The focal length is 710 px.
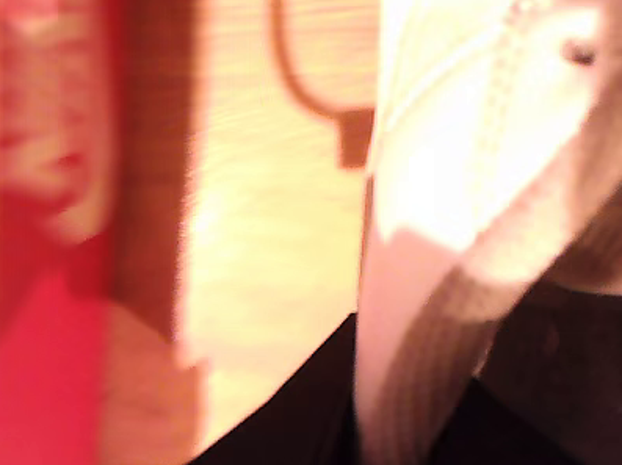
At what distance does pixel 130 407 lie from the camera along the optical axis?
0.252 metres

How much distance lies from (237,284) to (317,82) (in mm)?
71

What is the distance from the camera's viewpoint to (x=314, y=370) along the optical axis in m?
0.107

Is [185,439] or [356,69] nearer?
[356,69]

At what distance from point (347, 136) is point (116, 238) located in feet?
0.269

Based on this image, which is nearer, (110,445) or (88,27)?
(88,27)

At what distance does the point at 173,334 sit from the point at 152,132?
0.067 metres

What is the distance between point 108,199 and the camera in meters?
0.228

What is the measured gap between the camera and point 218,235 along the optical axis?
0.233 meters

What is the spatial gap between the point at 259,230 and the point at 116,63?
67 millimetres

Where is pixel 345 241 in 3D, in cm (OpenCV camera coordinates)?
(1.1, 0.3, 22.7)

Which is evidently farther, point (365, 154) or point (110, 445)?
point (110, 445)

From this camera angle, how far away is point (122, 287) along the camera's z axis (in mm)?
241

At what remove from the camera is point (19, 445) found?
20.0 cm

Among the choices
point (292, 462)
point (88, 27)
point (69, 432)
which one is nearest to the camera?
point (292, 462)

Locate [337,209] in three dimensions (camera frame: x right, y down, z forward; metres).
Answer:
(0.008, -0.007, 0.225)

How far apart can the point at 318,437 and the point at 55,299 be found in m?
0.137

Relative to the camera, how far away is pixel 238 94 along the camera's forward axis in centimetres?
22.1

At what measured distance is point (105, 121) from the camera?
8.49 inches

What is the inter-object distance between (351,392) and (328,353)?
0.042 feet

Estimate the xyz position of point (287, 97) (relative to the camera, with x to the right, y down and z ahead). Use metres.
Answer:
(-0.007, -0.042, 0.219)

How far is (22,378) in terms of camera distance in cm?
19.5

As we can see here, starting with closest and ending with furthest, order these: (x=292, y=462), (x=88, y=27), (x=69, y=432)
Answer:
(x=292, y=462), (x=88, y=27), (x=69, y=432)
